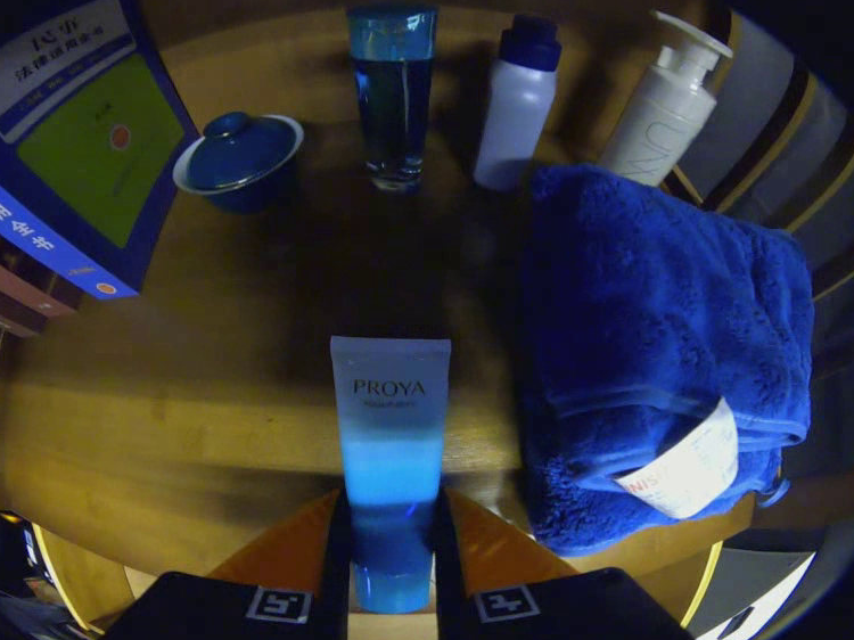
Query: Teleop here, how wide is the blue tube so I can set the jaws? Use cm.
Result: 3.1
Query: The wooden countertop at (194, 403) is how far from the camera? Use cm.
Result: 17.1
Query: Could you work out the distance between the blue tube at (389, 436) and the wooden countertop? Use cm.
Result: 11.9
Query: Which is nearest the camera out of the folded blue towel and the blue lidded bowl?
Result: folded blue towel
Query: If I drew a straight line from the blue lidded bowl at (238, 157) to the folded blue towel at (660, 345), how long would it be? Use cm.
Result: 21.6
